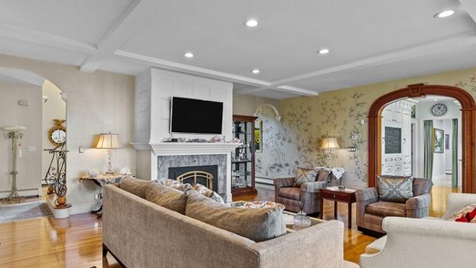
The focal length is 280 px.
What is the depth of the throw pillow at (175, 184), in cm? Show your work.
Opposite edges: (159, 180), (192, 189)
Actual size ≈ 33.7 cm
Size in pixels = √((192 − 159)² + (189 − 180)²) = 34 px
Depth = focal length × actual size ÷ size in pixels = 280 × 33.7 ÷ 34 = 277.5 cm
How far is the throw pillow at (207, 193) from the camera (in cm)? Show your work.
Opposite edges: (193, 186), (224, 202)
Actual size ≈ 30.9 cm
Size in pixels = √((224 − 193)² + (202 − 186)²) = 35 px
Depth = focal length × actual size ÷ size in pixels = 280 × 30.9 ÷ 35 = 247.2 cm
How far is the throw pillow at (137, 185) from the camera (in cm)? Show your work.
Opposite edges: (120, 179), (146, 189)
Actual size ≈ 26.7 cm
Size in pixels = √((146 − 120)² + (189 − 179)²) = 28 px
Depth = focal length × actual size ÷ size in pixels = 280 × 26.7 ÷ 28 = 267.0 cm
